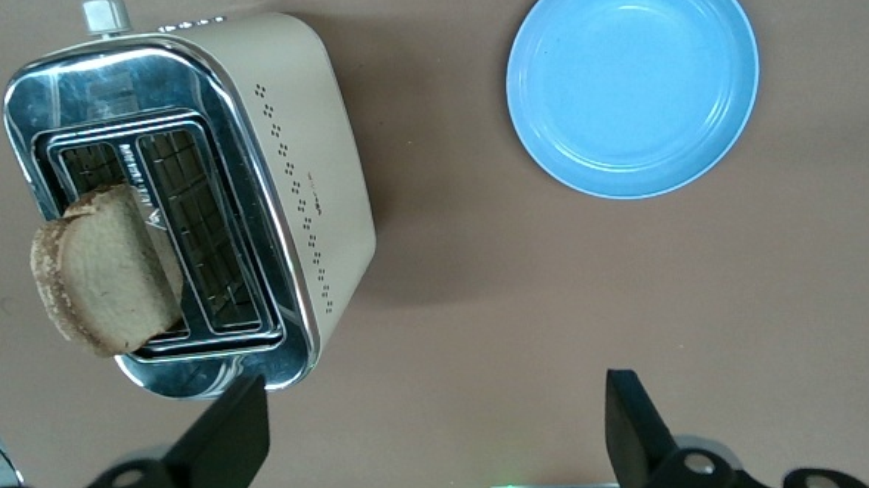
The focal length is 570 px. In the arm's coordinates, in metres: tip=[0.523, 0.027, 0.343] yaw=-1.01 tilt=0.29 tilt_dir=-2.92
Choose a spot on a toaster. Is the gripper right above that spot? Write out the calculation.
Toaster: pixel (303, 179)
Where the gripper would land: (503, 96)
Gap right in the image ≈ -0.129 m
Gap up in the image ≈ -0.025 m
Image right, in the arm's axes = (cos(yaw), sin(yaw)) = (cos(-1.01), sin(-1.01)) = (0.532, -0.847)
Image up, in the arm's axes = (-sin(yaw), cos(yaw)) = (0.847, 0.532)
Move = gap right × image right + gap up × image up = -0.129 × (0.532, -0.847) + (-0.025) × (0.847, 0.532) = (-0.090, 0.096) m
New position = tip + move = (0.523, 0.027) + (-0.090, 0.096) = (0.433, 0.123) m
Length of the move = √((-0.090)² + 0.096²) = 0.132 m
Lined up (within 0.02 m)? 0.132 ≥ 0.02, so no
